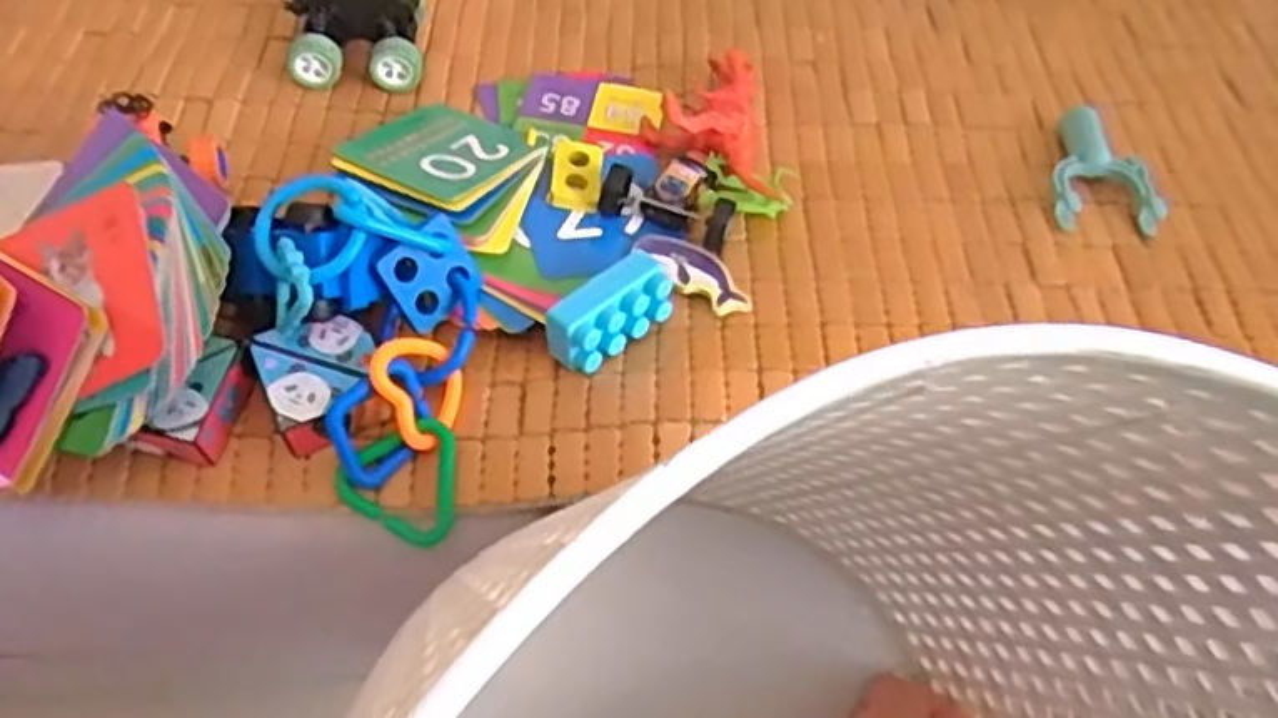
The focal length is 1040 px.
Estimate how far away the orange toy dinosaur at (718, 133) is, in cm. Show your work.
Edge pixels: (738, 50), (739, 181)
Real size: about 8.1 cm
Size in pixels = sqrt((739 - 738)^2 + (181 - 50)^2) = 131 px
Depth = focal length * real size / size in pixels = 1040 * 8.1 / 131 = 64.3 cm
